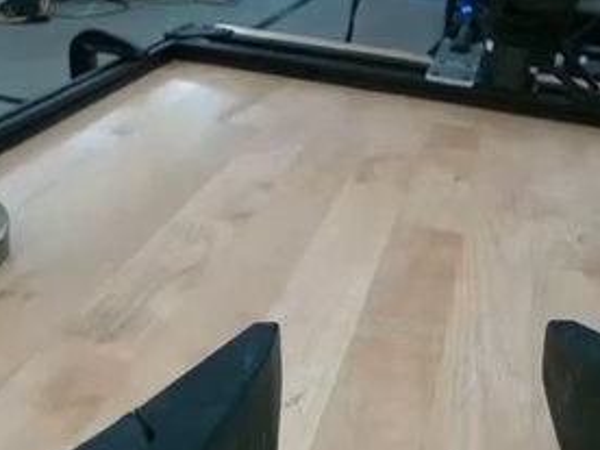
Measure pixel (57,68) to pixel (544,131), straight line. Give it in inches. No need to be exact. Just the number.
130
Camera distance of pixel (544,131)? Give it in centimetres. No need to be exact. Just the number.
68
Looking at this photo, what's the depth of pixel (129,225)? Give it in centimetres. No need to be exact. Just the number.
47
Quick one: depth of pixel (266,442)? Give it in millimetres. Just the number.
92
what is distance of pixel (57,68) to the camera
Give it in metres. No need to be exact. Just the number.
3.57
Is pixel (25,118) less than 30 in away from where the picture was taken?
yes
